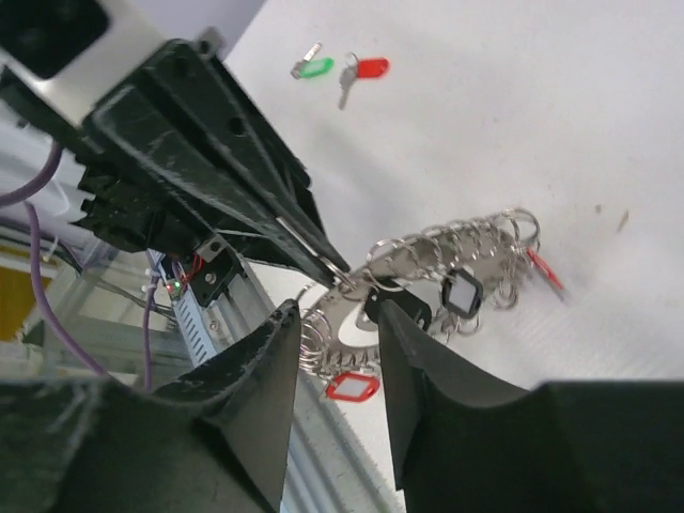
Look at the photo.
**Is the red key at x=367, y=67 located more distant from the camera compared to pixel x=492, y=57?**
yes

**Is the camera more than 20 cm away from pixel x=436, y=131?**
yes

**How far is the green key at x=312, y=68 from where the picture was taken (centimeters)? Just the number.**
50.3

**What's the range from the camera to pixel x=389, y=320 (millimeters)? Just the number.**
122

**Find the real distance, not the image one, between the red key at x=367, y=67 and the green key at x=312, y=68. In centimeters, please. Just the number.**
9.2

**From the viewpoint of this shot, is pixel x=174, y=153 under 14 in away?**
yes

